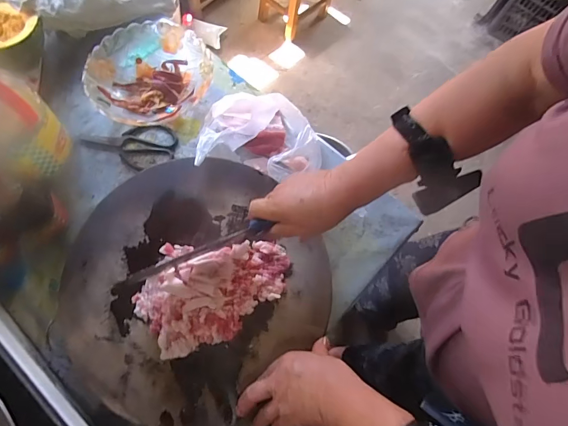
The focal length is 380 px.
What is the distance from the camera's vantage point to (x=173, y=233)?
0.563 metres

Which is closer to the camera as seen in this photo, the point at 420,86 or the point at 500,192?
the point at 500,192

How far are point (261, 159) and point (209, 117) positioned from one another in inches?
4.68

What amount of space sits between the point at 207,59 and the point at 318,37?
4.108ft

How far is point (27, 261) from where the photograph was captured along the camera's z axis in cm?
56.9

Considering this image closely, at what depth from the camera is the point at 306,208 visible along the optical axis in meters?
0.441

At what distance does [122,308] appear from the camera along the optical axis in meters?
0.522

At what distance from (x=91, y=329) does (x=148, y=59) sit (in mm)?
495

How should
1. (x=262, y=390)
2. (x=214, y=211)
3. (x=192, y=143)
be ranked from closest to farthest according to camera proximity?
(x=262, y=390)
(x=214, y=211)
(x=192, y=143)

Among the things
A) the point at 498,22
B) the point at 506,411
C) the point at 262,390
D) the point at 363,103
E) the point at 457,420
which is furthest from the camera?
the point at 498,22

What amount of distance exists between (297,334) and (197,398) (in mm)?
154

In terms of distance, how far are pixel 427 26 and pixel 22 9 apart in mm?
1770

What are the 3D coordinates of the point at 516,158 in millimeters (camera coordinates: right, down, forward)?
(164, -40, 291)

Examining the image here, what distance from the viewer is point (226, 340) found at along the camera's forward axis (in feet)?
1.688

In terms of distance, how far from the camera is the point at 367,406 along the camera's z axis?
392mm

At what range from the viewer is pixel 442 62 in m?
1.786

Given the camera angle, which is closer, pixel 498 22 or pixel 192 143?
pixel 192 143

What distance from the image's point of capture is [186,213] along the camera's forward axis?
0.578m

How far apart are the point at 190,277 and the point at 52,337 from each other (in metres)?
0.228

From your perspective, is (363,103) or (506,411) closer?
(506,411)

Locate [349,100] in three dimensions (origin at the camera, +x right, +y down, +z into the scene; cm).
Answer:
(26.5, -47.6, 160.7)

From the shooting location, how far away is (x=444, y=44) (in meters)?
1.835

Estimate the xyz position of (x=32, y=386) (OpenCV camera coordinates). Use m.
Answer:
(-0.266, 0.182, 0.391)
